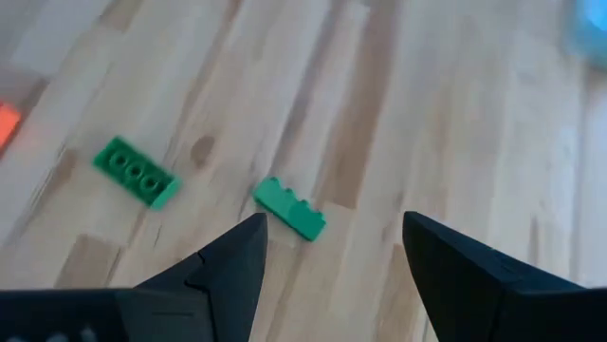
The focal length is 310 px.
Q: Straight-line distance, gripper fingertips to the green block seen at x=290, y=209?
A: Distance is 0.158 m.
